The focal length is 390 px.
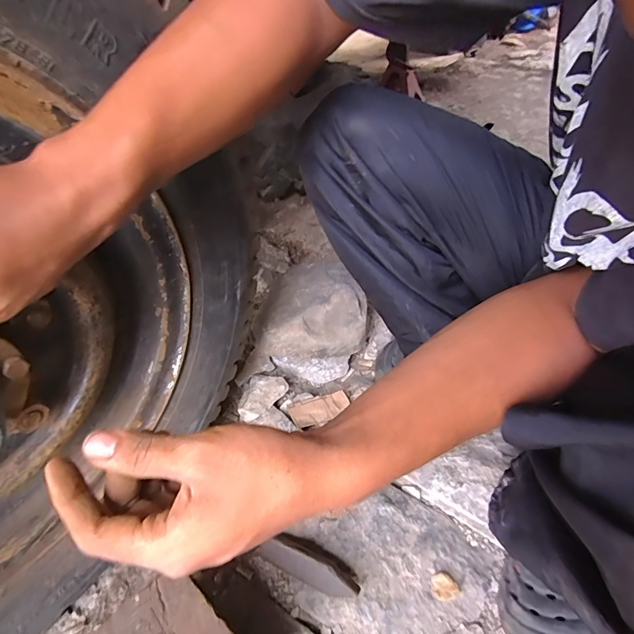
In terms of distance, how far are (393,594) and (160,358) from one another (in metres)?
0.379

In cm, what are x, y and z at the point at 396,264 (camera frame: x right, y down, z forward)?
(9.3, -6.2, 45.9)

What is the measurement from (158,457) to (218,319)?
29.5cm

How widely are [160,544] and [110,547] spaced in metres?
0.027

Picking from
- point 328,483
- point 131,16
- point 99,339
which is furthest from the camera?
point 99,339

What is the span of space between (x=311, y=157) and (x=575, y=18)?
23.9cm

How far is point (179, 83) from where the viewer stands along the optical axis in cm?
25.1

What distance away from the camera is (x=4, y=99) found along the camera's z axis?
247mm

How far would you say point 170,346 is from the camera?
17.73 inches

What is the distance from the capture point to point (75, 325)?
1.173 ft

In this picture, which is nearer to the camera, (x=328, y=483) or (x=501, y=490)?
(x=328, y=483)

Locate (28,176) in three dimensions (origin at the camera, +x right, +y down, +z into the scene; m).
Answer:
(-0.159, -0.078, 0.215)

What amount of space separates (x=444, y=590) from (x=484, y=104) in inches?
69.26

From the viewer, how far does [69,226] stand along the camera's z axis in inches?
8.74

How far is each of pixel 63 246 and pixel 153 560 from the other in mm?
173

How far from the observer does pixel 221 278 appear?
1.498 feet

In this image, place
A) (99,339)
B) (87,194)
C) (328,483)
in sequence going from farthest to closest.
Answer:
(99,339) > (87,194) > (328,483)

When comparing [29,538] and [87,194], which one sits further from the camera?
[29,538]

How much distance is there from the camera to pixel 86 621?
0.458 meters

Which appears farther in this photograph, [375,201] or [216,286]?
[216,286]

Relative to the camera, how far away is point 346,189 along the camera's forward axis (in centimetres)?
41.2

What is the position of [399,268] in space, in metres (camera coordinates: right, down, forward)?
(0.098, -0.057, 0.463)

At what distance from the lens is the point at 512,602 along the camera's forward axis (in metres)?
0.405
